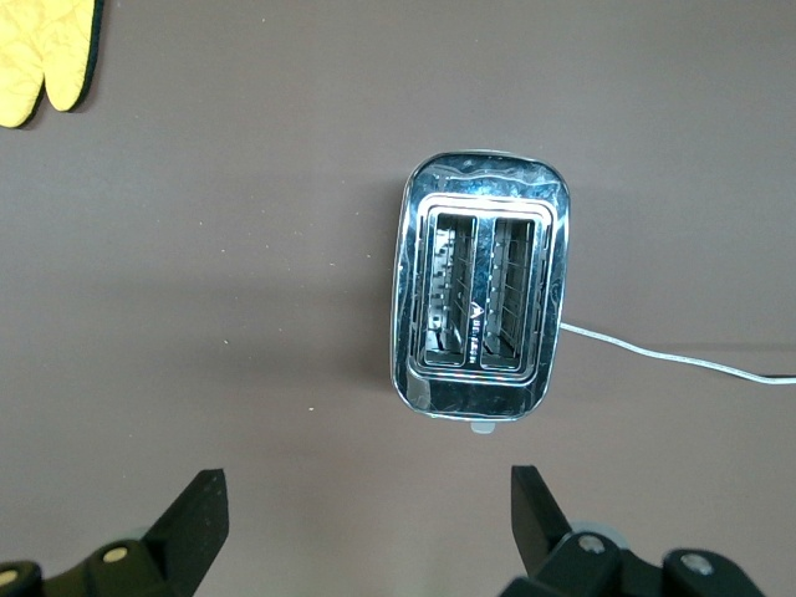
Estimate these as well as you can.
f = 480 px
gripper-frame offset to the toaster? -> right: 8.8 cm, then up: 2.4 cm, then forward: 27.5 cm
